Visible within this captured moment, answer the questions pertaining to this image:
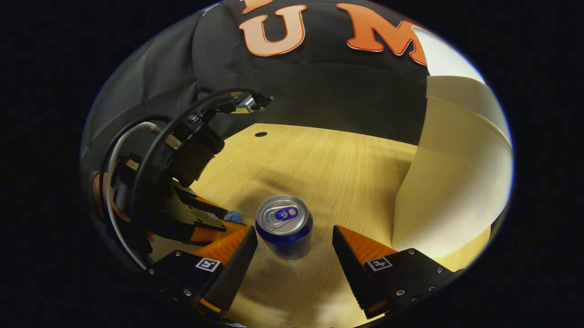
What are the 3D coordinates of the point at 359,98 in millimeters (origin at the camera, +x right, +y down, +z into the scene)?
(237, -286, 425)

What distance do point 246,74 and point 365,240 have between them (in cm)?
74.7

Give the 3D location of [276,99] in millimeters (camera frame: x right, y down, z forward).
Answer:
(-74, -349, 574)

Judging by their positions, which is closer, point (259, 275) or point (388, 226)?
point (259, 275)

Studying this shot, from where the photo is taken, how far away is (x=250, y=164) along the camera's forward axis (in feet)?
1.37

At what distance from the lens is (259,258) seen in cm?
18.9

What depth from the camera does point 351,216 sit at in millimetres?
245

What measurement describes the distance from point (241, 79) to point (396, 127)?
72.1cm

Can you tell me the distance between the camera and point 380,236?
0.20m

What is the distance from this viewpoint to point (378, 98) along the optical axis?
390 mm

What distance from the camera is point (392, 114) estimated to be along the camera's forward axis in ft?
1.33

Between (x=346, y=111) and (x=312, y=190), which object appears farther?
(x=346, y=111)

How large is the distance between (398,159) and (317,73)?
1.431ft

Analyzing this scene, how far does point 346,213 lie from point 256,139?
46.2 centimetres

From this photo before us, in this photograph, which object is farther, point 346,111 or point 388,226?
point 346,111

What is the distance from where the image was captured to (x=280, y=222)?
135mm

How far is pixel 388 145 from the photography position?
44.9cm
